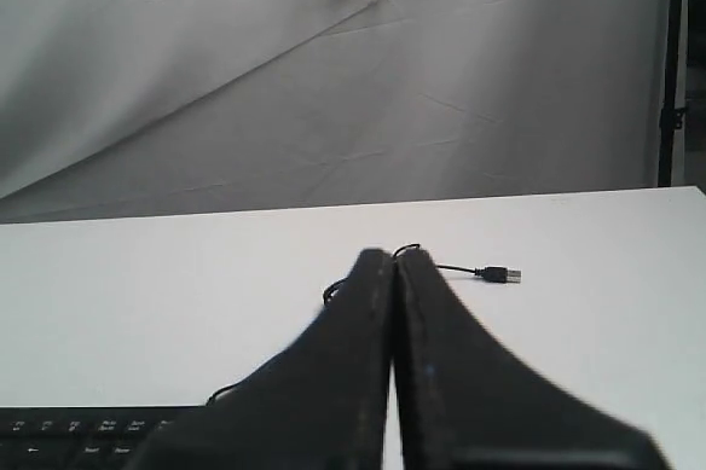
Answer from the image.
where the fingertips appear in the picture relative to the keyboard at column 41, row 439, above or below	above
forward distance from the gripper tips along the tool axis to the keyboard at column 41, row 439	0.17m
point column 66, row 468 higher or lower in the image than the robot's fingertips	lower
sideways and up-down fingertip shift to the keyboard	left: 0.20m / down: 0.20m
